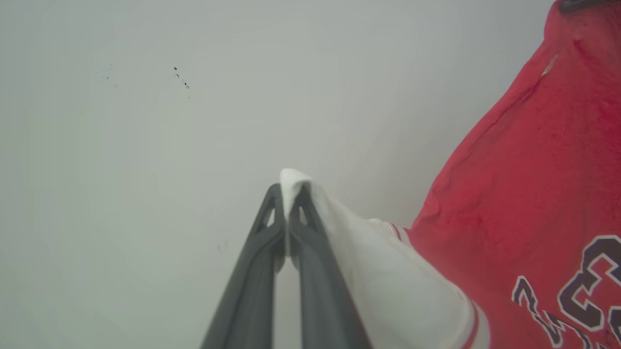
| the plain pale wall at (x=117, y=147) depth value | 37.3 cm |
| the surface at (x=14, y=169) camera distance | 33.7 cm |
| the surface at (x=93, y=216) z distance from camera | 37.5 cm |
| range the surface at (x=14, y=169) to the plain pale wall at (x=117, y=147) | 14.1 cm |
| sensor-to-surface at (x=44, y=89) distance | 33.6 cm |
